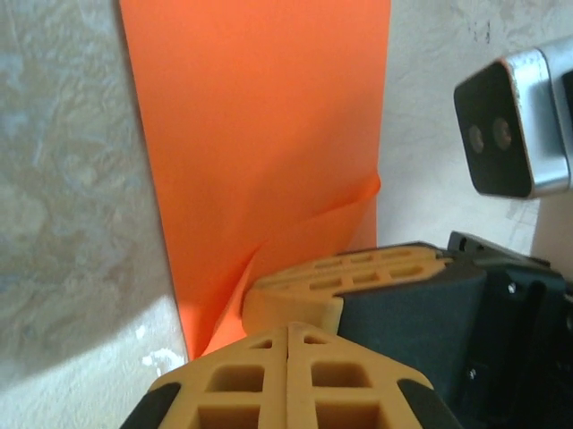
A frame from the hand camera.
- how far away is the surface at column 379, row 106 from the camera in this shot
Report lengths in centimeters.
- 14.1 cm
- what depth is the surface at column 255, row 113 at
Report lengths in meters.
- 0.101 m
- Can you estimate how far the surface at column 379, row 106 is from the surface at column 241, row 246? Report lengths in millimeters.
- 81 mm
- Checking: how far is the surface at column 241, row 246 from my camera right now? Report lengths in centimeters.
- 11.2 cm
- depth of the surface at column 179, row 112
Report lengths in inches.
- 3.4 in
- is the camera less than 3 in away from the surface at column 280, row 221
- no
